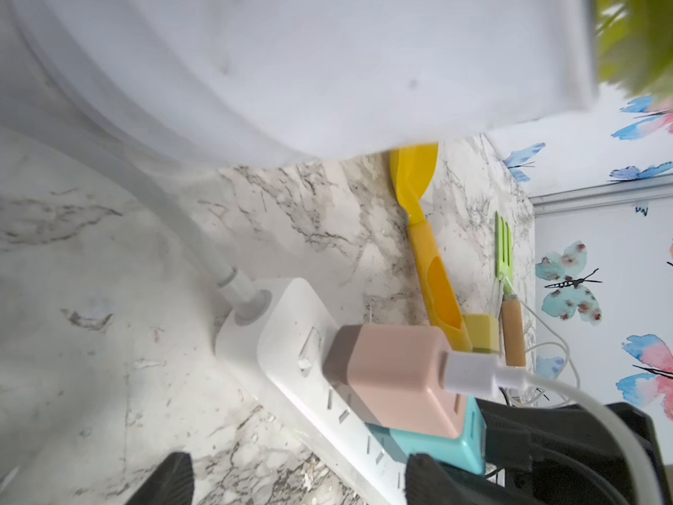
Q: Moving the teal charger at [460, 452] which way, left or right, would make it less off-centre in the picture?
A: Left
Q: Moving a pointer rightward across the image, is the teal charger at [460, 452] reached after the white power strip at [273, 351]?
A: Yes
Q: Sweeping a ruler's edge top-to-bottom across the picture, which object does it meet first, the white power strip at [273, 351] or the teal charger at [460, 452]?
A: The white power strip
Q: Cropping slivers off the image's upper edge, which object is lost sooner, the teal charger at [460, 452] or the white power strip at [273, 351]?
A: The white power strip
